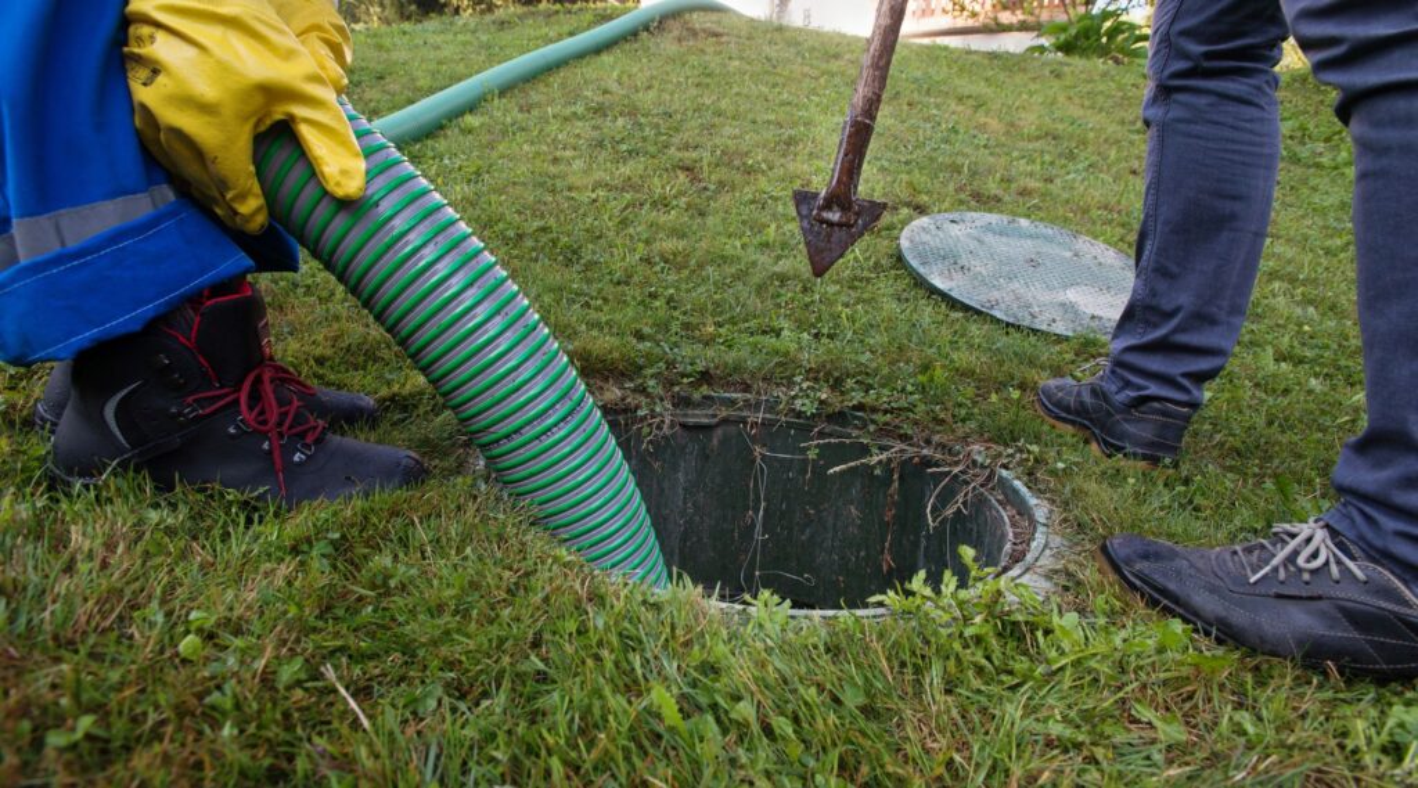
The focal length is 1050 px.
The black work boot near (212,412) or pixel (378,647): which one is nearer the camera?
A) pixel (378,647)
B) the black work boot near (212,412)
A

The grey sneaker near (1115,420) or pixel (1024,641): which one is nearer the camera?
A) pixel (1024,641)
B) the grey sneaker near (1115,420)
A

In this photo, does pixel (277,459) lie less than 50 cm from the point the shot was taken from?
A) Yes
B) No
B

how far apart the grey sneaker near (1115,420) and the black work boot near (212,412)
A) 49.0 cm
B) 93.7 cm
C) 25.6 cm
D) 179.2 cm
B

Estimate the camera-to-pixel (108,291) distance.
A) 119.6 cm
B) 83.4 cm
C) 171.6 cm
B

